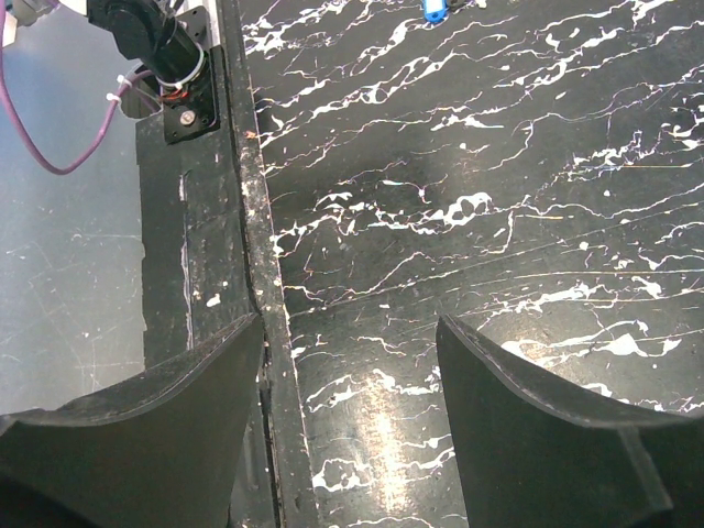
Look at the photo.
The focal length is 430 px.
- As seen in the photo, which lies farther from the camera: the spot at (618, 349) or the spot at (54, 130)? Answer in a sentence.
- The spot at (54, 130), it's more distant.
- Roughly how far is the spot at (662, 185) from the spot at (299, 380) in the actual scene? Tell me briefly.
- Approximately 33.3 cm.
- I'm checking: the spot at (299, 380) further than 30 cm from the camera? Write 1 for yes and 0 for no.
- 1
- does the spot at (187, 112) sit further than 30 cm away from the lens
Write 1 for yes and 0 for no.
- 1
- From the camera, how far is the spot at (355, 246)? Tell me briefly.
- 39.4 cm from the camera.
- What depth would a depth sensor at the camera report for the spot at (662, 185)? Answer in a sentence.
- Its depth is about 33.5 cm.
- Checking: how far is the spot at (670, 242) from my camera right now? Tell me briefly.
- 32.1 cm from the camera.
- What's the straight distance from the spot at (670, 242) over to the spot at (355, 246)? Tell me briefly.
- Roughly 24.8 cm in a straight line.
